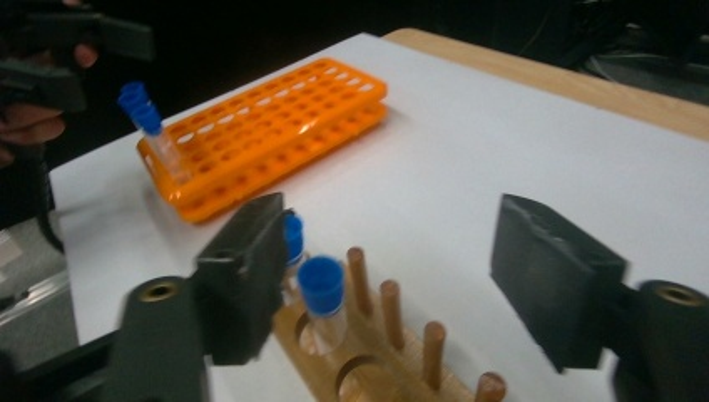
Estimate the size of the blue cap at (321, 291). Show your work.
Physical size: about 2.1 cm
Edges: (321, 257), (321, 315)
Apparent size = 315 - 257 = 58 px
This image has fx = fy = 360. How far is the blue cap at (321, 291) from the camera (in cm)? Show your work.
Depth = focal length * physical size / apparent size = 360 * 2.1 / 58 = 13.0 cm
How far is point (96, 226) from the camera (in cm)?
36.0
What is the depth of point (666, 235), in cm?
25.9
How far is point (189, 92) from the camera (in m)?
1.02
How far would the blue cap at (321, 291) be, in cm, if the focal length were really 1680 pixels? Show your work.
Depth = focal length * physical size / apparent size = 1680 * 2.1 / 58 = 60.8 cm
